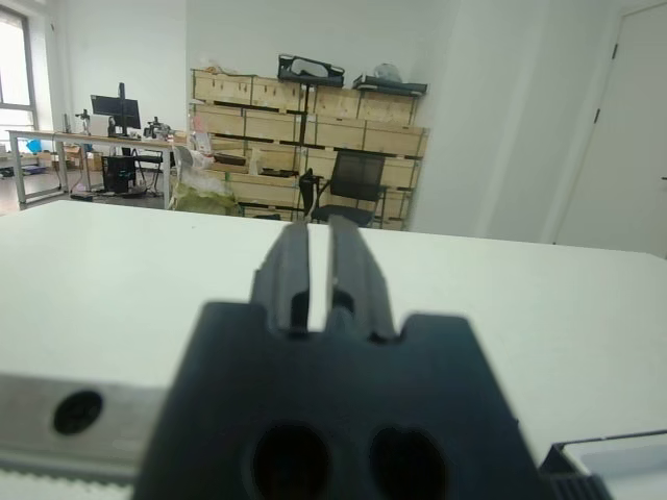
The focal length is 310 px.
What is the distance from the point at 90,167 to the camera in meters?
3.195

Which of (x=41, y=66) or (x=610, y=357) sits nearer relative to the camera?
(x=610, y=357)

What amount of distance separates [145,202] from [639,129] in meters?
3.866

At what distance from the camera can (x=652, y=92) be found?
1661mm

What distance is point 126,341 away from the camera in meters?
0.245

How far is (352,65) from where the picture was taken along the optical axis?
2454 millimetres

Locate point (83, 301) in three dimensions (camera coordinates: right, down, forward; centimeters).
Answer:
(-22.1, 4.8, 29.3)

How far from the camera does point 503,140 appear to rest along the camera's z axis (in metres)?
2.185

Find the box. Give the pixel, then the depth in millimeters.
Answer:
(616,458), 163 millimeters

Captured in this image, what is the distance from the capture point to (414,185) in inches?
96.22

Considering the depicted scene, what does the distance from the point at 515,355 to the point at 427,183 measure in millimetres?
2249

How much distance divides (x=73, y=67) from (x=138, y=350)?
4.259 metres

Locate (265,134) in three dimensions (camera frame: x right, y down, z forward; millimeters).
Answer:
(-394, -922, 2428)

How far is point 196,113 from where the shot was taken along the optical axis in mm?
2394

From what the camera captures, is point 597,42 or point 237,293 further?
point 597,42

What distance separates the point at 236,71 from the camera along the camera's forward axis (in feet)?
7.985

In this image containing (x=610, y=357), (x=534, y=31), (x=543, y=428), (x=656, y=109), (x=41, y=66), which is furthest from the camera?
(x=41, y=66)

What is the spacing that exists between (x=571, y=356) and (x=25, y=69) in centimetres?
522.7
